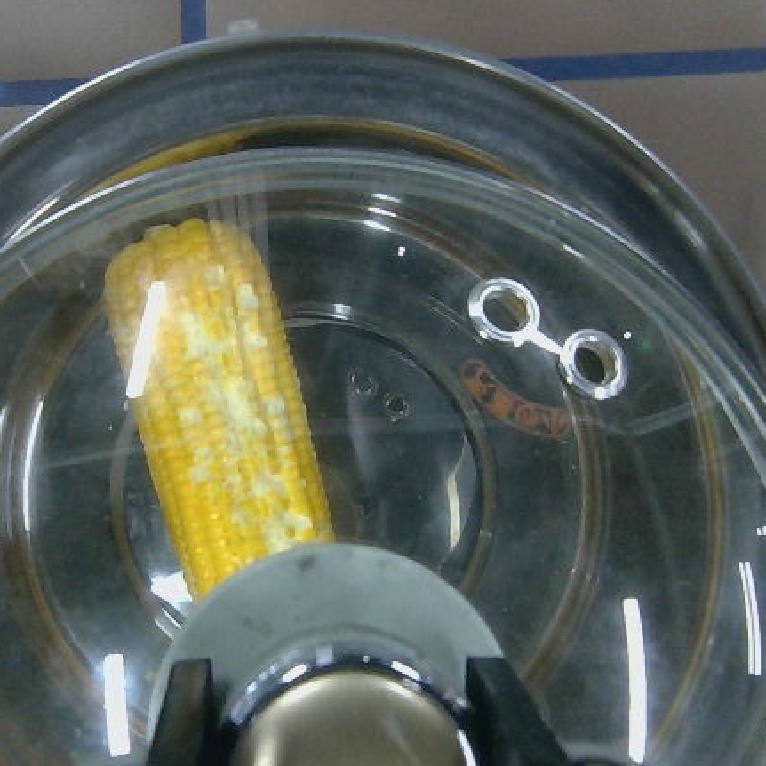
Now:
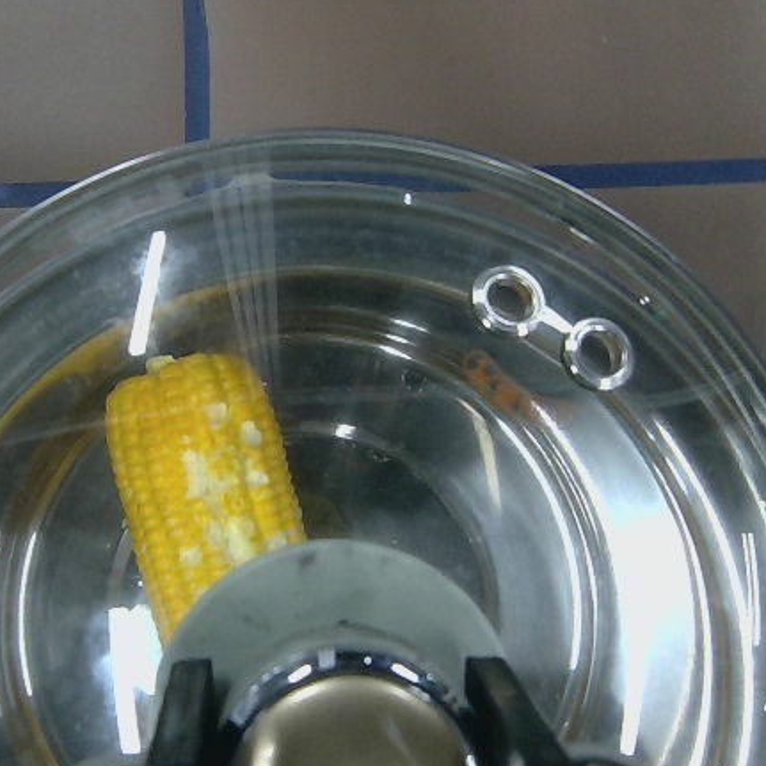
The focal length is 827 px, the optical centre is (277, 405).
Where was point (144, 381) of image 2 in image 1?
[142, 246]
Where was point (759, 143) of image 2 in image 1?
[759, 32]
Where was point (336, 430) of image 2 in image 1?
[333, 310]
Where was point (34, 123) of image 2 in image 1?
[30, 21]
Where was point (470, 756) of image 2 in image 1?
moved
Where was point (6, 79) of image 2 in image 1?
out of view
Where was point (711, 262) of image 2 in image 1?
[710, 152]
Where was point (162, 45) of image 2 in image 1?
out of view
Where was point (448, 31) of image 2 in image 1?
out of view
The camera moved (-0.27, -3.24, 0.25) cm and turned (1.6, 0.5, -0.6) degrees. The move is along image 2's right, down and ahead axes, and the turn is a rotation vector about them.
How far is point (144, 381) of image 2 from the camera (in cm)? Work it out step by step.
Same point in image 1: (142, 246)
Lens distortion: small
Corrected for the turn = (142, 246) rotated by (-1.6, -0.5, 0.6) degrees = (137, 268)
Shift in y = 268 − 381 = -113 px
Pixels from centre = 268 − 405 = -137 px
Depth = (focal length × move down − pixels from centre × move ahead) / shift = (827 × (-3.24) − (-137) × 0.25) / (-113) = (-2679.48 − (-34.25)) / (-113) = -2645.23 / (-113) = 23.4 cm
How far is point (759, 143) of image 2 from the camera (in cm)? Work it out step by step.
Same point in image 1: (759, 32)
Lens distortion: small
Corrected for the turn = (759, 32) rotated by (-1.6, -0.5, 0.6) degrees = (747, 66)
Shift in y = 66 − 143 = -77 px
Pixels from centre = 66 − 405 = -339 px
Depth = (focal length × move down − pixels from centre × move ahead) / shift = (827 × (-3.24) − (-339) × 0.25) / (-77) = (-2679.48 − (-84.75)) / (-77) = -2594.73 / (-77) = 33.7 cm
